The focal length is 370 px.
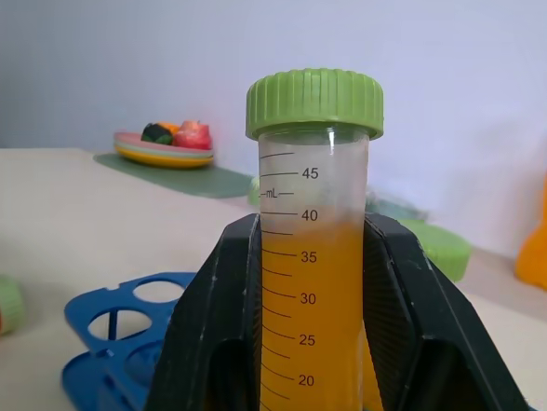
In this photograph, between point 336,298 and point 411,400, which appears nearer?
point 411,400

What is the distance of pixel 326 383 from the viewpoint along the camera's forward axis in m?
0.087

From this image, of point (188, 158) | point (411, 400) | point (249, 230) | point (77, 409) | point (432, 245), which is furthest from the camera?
point (188, 158)

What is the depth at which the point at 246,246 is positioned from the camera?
0.076m

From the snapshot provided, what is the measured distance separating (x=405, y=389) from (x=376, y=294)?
20 millimetres

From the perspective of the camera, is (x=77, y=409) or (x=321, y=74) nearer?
(x=321, y=74)

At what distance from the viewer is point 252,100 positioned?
0.086 meters

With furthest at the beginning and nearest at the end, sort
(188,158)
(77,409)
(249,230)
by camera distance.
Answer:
(188,158)
(77,409)
(249,230)

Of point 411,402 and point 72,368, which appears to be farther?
point 72,368

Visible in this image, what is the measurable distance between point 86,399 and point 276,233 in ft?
0.508

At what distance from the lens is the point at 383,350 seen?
0.072 meters

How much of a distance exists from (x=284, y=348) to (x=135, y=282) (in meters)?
0.146

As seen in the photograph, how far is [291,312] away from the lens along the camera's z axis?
0.087 m

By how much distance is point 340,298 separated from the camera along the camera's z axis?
0.284 ft

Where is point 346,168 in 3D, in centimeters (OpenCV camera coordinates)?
(1.6, -0.8, 8.2)

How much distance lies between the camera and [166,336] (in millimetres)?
60

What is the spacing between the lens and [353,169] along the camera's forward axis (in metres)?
0.084

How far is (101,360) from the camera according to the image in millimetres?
149

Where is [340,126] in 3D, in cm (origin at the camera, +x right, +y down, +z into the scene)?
(1.5, -1.7, 8.0)

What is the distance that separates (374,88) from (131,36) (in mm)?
927

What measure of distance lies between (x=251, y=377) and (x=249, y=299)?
0.50 inches

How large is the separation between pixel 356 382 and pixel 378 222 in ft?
0.133

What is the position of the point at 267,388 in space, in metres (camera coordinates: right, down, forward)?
(-0.001, 0.045, 0.090)
